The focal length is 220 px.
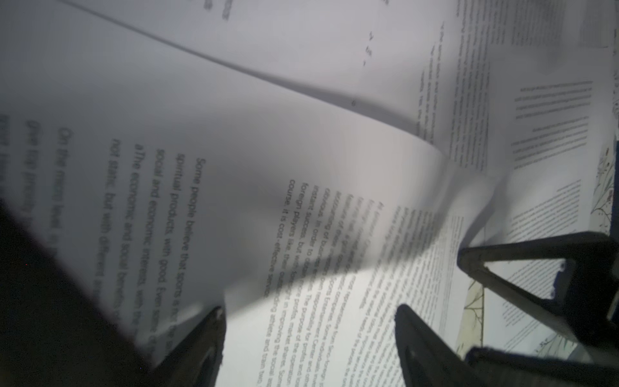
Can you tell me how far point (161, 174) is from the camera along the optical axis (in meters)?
0.081

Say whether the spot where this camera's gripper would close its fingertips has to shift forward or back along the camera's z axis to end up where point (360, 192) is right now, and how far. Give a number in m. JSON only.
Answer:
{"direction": "forward", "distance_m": 0.024}

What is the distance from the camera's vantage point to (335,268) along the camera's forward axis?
0.391 feet

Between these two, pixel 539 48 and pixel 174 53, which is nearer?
pixel 174 53

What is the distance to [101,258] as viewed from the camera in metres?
0.077

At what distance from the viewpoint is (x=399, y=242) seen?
13.6 centimetres

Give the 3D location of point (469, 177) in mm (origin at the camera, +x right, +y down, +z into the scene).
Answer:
(115, -11, 157)

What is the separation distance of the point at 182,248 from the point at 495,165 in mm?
216

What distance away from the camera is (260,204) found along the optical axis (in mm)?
97

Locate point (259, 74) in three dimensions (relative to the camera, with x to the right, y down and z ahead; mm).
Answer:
(-21, -46, 90)

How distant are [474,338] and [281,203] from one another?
0.215m

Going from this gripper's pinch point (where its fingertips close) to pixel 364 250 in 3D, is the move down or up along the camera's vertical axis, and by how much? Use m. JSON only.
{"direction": "up", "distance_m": 0.020}

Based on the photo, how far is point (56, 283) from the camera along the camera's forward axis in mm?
72

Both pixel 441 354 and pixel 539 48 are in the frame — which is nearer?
pixel 441 354

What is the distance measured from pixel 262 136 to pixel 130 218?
57mm

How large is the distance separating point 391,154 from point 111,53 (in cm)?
12.5

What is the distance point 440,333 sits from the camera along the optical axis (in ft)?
0.552

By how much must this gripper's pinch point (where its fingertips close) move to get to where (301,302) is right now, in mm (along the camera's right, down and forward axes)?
(-4, 2, 19)

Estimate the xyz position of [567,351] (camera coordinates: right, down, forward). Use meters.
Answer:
(0.350, 0.200, 0.294)

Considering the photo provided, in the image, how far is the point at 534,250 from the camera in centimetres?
14.4

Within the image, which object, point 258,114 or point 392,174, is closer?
point 258,114

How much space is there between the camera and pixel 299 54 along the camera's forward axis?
0.095 meters

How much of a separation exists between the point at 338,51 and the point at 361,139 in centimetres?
4.0

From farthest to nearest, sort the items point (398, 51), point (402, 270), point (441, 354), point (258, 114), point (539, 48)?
point (539, 48) > point (402, 270) > point (398, 51) > point (258, 114) > point (441, 354)

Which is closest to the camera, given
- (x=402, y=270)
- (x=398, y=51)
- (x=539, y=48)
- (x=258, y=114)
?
(x=258, y=114)

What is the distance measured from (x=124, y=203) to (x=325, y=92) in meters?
0.091

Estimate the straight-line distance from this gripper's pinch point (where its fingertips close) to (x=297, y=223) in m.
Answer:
0.039
